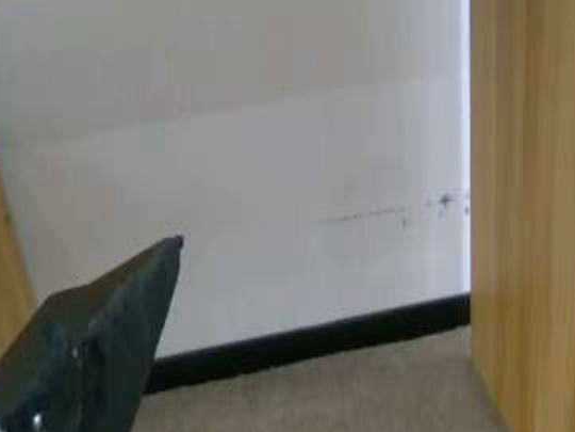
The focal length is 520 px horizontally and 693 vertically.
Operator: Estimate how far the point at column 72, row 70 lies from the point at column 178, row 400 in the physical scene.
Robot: Around 16.3 in.
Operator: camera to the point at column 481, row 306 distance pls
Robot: Around 30.6 in.
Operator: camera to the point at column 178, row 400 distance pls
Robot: Around 34.5 in.
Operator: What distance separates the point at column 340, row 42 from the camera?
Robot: Around 31.2 in.
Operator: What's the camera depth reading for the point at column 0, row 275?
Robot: Around 30.2 in.
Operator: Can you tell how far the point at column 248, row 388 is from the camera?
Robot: Around 34.2 in.
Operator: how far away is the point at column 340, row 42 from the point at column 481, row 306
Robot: Around 14.7 in.
